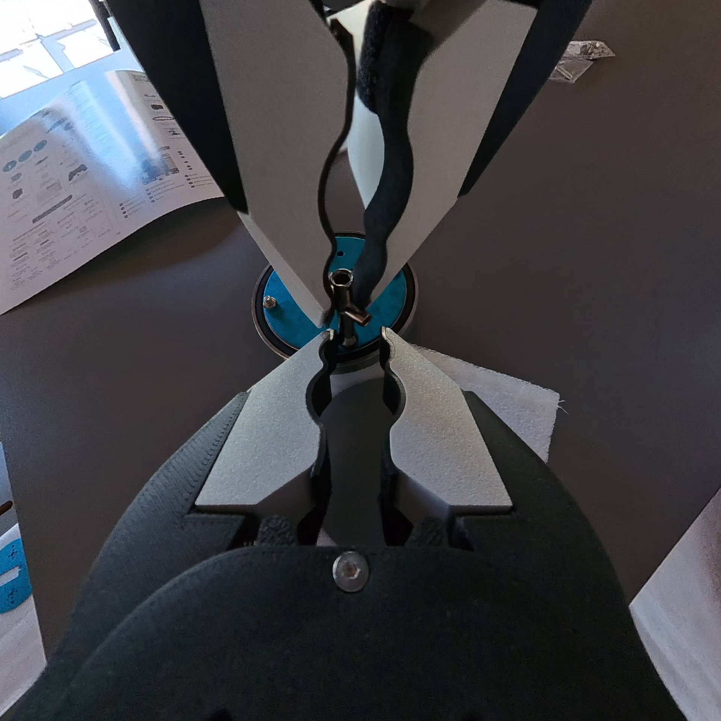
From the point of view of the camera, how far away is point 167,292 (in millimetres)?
214

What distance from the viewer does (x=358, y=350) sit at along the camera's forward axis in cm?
15.0

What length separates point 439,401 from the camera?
0.091 m

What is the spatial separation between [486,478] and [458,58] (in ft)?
0.302

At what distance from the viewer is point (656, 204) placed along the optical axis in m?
0.207

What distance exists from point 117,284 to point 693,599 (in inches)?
14.06

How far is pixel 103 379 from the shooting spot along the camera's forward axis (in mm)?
188

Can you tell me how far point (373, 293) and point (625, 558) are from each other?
0.493 ft

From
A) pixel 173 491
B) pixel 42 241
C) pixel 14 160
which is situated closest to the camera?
pixel 173 491

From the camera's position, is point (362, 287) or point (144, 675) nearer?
point (144, 675)

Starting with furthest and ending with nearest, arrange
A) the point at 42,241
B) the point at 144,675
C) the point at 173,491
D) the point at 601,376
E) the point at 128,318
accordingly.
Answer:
the point at 42,241, the point at 128,318, the point at 601,376, the point at 173,491, the point at 144,675

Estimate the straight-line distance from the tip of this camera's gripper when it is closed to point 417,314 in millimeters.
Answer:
51

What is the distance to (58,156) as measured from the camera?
292 millimetres

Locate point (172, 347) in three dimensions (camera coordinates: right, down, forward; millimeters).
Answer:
(-120, -9, 193)

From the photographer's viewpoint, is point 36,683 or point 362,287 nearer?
point 36,683

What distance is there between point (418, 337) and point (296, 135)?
0.129m

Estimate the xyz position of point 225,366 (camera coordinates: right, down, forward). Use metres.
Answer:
(-0.082, 0.004, 0.184)

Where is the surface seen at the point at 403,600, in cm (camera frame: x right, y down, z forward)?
(0.7, 3.7, 4.7)

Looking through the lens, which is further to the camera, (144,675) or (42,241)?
(42,241)

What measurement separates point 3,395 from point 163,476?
21.5 centimetres

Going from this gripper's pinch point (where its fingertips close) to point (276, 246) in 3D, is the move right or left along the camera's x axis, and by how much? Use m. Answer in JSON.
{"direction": "left", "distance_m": 0.023}

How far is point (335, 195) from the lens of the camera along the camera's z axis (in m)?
0.244

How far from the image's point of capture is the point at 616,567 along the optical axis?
0.407 feet

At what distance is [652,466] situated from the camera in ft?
0.455

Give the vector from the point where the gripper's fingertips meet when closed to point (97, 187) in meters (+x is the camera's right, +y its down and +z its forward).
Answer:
(-0.225, -0.134, 0.107)

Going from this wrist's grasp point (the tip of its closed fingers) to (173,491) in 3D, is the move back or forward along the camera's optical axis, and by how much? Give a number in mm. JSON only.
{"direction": "back", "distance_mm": 86}

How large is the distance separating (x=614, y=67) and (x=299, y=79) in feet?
1.323
